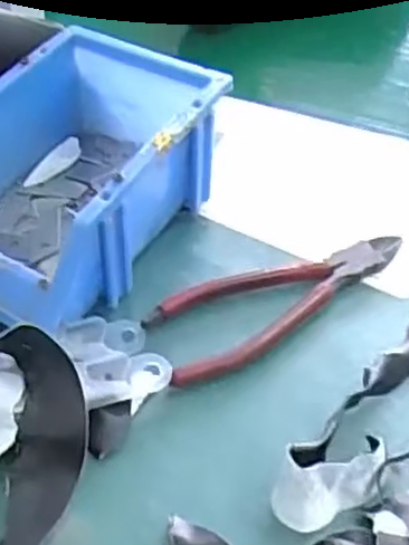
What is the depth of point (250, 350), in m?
0.401
